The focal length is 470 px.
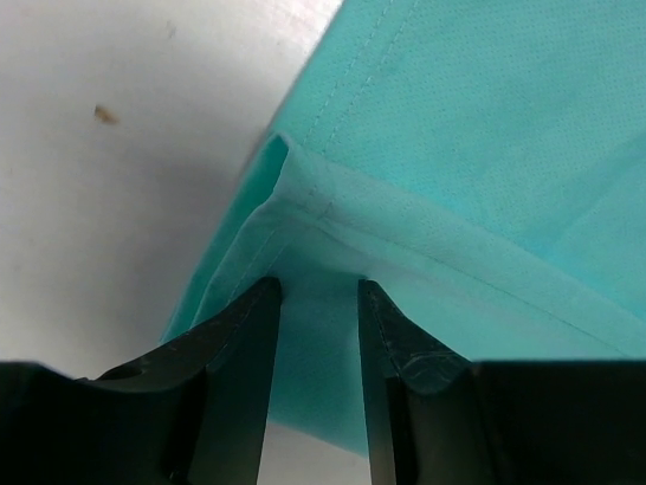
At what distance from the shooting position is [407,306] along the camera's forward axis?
0.163 metres

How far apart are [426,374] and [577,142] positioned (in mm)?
114

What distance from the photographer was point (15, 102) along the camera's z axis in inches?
5.01

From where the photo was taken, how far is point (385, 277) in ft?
0.514

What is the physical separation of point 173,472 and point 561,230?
0.145 meters

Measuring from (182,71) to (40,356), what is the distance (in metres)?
0.103

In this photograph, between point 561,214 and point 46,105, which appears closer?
point 46,105

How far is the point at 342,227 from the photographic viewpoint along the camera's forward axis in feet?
0.485

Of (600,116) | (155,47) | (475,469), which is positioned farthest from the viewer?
(600,116)

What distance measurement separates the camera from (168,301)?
151 millimetres

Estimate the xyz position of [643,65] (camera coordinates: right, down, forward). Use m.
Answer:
(0.102, -0.056, 0.143)

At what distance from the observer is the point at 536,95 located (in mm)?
143

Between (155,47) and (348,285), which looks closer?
(155,47)

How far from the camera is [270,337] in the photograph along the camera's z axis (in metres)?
0.144

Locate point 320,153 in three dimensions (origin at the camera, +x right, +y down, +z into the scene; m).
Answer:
(-0.001, -0.027, 0.142)

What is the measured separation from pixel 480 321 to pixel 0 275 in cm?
15.8

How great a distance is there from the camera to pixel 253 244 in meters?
0.146

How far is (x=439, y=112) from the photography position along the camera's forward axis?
14.2 cm

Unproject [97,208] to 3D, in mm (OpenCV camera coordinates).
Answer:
(-67, -10, 139)

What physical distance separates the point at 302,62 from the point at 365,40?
0.019 meters

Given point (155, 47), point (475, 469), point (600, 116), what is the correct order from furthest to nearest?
point (600, 116), point (155, 47), point (475, 469)

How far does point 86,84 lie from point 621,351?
20.7 cm

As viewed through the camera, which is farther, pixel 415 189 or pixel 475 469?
pixel 415 189
